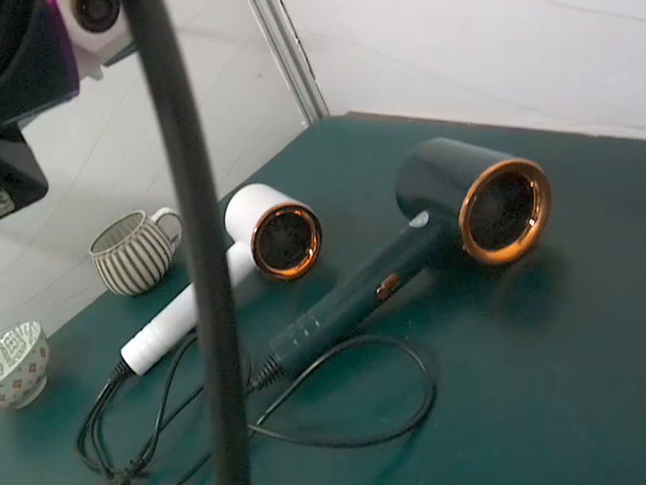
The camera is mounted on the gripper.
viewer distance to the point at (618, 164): 49.6 cm
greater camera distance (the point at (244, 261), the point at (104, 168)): the point at (104, 168)
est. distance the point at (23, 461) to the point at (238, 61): 60.9 cm
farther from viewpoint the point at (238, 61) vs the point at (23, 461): the point at (238, 61)
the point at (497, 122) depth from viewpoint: 65.8 cm
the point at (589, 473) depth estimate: 29.7 cm
